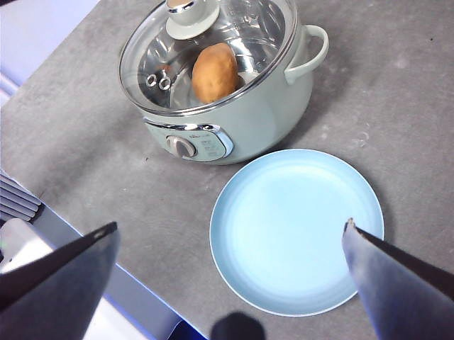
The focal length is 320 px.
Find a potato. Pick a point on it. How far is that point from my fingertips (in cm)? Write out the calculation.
Where the fingertips would meet: pixel (232, 230), depth ~ 13.4 cm
Potato: pixel (215, 71), depth ~ 42.4 cm
Ahead = object depth - fingertip depth = 42.4 - 13.4 = 29.0 cm
Right of the fingertips ~ -2.3 cm
Down from the fingertips ~ -15.6 cm
Straight-line distance = sqrt(ahead**2 + right**2 + down**2) = sqrt(29.0**2 + (-2.3)**2 + (-15.6)**2) = 33.0 cm
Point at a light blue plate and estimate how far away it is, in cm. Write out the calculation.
Location: (282, 210)
Edges: (256, 306), (332, 156)
Apparent size = sqrt((332 - 256)**2 + (306 - 156)**2) = 168 px
Real size ~ 19.9 cm
Distance = focal length * real size / apparent size = 320 * 19.9 / 168 = 37.9 cm
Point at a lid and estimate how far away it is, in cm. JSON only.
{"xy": [257, 28], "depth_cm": 46.2}
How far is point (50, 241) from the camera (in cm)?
53.4
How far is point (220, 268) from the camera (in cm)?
38.1
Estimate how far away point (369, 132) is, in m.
0.42
